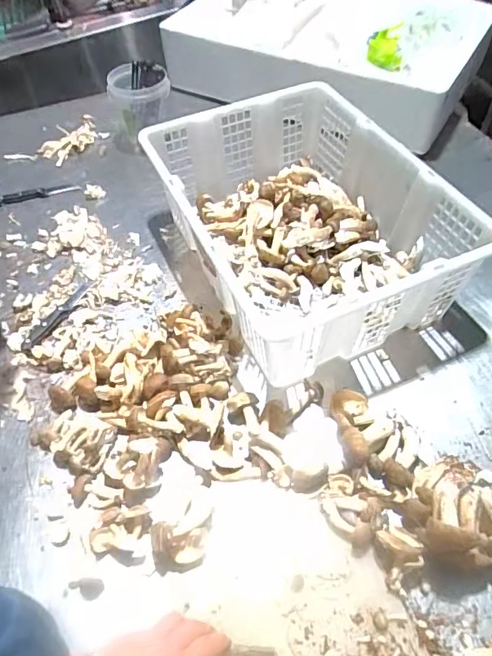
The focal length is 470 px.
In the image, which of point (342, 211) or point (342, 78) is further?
point (342, 78)

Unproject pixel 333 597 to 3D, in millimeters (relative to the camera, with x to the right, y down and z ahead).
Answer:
(94, 291, 501)

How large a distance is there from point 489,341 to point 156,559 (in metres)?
0.58

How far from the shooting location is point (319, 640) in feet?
1.57

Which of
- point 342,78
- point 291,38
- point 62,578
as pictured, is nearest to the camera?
point 62,578

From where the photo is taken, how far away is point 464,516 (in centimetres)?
50.5

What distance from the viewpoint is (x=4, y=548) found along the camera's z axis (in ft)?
1.79

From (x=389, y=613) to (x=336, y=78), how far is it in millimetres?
1110

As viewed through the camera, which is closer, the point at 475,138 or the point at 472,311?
the point at 472,311

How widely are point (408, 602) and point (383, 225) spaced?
56.8cm

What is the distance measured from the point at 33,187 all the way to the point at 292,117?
21.93 inches

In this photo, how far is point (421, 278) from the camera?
0.59 meters

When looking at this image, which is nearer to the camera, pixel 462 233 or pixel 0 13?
pixel 462 233

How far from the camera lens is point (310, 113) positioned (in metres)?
0.95

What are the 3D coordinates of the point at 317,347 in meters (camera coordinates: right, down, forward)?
(0.102, 0.028, 0.670)

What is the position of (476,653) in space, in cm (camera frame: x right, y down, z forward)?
(22.7, 32.2, 46.0)

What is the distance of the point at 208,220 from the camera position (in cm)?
88.4

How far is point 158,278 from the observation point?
80.8 cm

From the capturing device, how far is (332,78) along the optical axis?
1130mm

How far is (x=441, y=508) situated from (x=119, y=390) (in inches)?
16.28

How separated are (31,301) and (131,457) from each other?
1.153 ft

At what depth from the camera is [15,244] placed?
878mm

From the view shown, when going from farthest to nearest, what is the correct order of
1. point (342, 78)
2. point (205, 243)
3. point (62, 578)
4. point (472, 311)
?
point (342, 78), point (472, 311), point (205, 243), point (62, 578)
